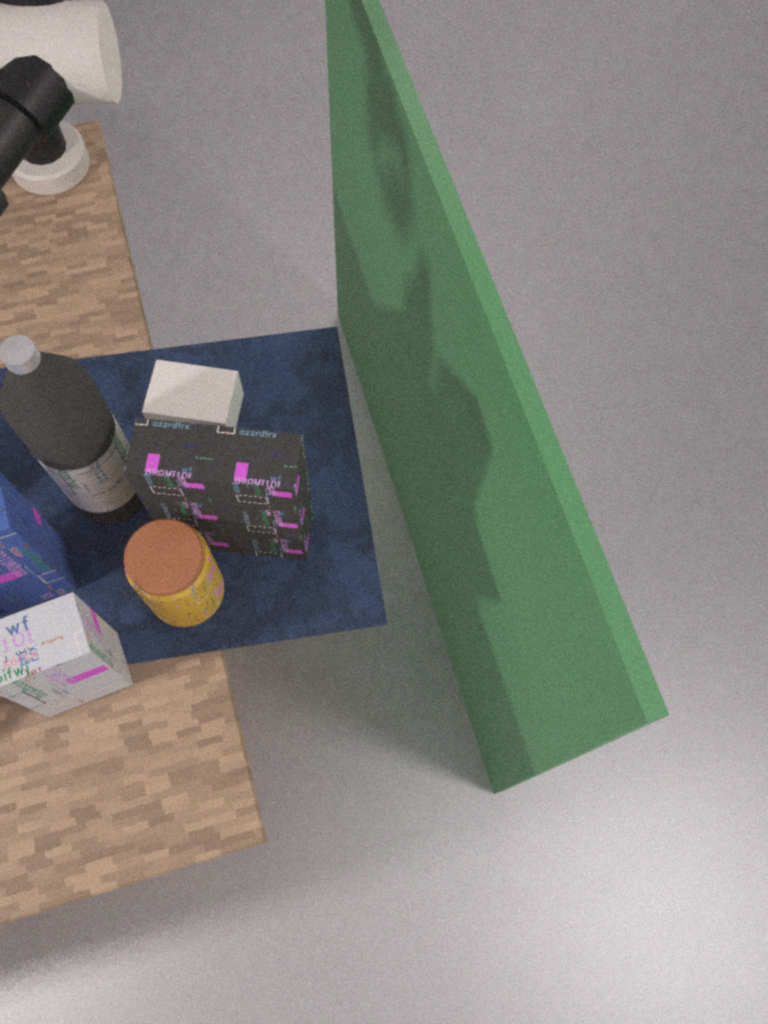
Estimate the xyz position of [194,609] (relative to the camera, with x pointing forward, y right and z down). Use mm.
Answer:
(934, -202, 104)

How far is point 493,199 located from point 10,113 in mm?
1447

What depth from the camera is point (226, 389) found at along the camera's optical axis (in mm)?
1033

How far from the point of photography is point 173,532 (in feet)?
2.917

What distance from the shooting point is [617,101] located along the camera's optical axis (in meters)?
2.138

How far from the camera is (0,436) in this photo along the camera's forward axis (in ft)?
3.498

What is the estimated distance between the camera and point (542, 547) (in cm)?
87.5

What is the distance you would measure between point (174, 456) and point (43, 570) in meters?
0.215

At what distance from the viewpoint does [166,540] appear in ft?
2.906

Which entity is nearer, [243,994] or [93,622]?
[93,622]

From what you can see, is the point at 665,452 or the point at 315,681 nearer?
the point at 315,681

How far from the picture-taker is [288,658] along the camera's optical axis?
5.309 ft

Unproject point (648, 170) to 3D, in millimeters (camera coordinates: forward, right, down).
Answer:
(2062, 621, -802)

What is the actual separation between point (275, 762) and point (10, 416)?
925 mm

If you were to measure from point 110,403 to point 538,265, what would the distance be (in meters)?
1.179

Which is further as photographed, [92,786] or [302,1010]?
[302,1010]

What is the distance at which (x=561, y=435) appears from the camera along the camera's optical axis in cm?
180.1
